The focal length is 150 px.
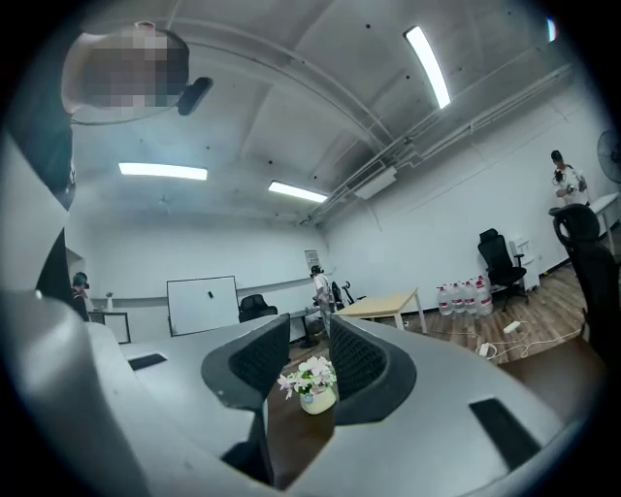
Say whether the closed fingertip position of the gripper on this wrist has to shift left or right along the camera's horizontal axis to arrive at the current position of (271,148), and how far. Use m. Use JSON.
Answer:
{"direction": "left", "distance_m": 0.646}

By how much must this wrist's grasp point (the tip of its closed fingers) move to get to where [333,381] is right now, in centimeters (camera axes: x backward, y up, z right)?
(-28.4, -40.6, 8.8)

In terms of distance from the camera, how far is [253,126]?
65.74 inches

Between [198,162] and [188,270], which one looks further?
[188,270]

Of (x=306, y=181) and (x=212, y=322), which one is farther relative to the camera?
(x=306, y=181)

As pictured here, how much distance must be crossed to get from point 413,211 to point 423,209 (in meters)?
0.21

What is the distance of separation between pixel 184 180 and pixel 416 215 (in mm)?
4590

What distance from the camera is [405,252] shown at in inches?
110.67

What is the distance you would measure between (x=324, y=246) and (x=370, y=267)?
5.253 ft

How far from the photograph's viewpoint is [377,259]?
10.866ft

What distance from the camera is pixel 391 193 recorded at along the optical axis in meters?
3.00

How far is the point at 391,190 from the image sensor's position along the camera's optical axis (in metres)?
3.00

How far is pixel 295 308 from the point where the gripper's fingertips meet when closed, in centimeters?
351.7

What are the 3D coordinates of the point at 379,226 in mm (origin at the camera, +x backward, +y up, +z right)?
(-3263, 457, 1668)

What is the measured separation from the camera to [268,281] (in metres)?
3.16

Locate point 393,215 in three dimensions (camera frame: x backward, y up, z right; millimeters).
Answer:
(-2998, 696, 1887)

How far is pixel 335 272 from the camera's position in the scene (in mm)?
4351

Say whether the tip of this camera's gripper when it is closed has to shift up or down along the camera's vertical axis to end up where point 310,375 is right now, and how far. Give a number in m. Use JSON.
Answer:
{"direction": "down", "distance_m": 0.405}

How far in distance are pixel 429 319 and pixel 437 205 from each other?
7.067 ft

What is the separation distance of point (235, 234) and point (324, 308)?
2.44 m

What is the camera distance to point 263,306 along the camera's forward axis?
5.525 feet

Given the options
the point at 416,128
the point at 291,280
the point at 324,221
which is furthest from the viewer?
the point at 324,221

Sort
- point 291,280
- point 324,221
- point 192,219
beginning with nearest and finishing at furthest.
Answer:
point 192,219 → point 291,280 → point 324,221

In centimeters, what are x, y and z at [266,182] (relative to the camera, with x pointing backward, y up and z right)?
(-290.1, 133.4, -91.2)

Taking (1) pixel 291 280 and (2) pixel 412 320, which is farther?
(1) pixel 291 280

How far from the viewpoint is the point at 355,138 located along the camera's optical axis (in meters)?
2.35

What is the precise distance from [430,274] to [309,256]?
2.94 meters
